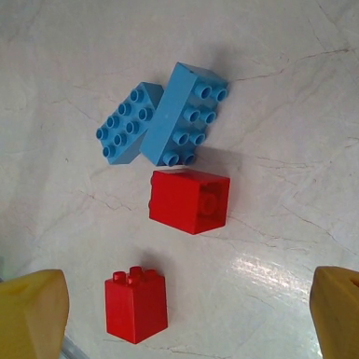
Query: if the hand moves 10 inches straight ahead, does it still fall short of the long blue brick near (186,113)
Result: no
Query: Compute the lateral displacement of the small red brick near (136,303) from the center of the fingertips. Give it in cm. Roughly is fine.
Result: 3 centimeters to the left or so.
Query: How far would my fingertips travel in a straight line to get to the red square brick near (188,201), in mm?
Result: Looks like 122 millimeters.
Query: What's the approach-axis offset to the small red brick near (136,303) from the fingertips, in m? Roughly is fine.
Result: About 0.11 meters along the axis.
